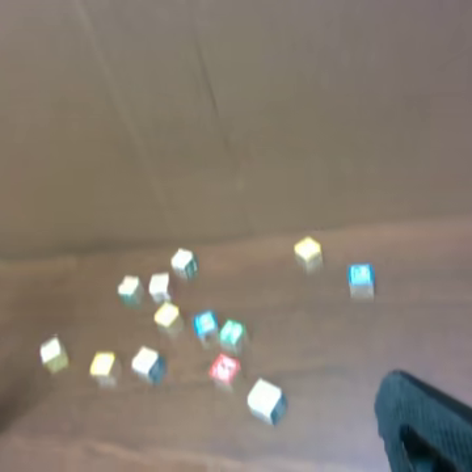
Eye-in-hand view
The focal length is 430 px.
Compared to 3.2 in, is the cream cube at pixel column 266, row 400 wider?
nope
What is the direct line distance between the cream cube at pixel column 266, row 400 and the red-faced cube at pixel column 223, row 373 in inches? Digits only.
2.6
Of the cream cube at pixel column 266, row 400 and the white-and-blue cube at pixel column 359, row 273, which is a longer way from the camera?
white-and-blue cube
